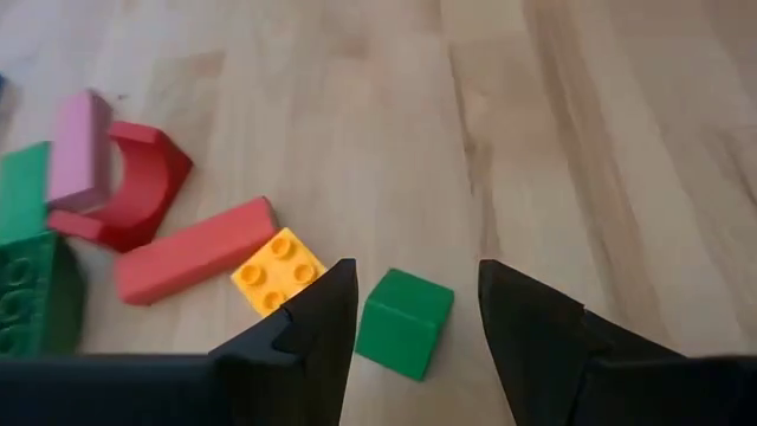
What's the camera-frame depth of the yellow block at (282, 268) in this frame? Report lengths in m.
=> 0.161
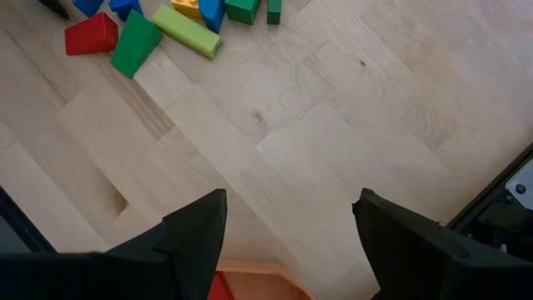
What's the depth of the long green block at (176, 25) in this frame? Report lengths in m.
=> 0.286
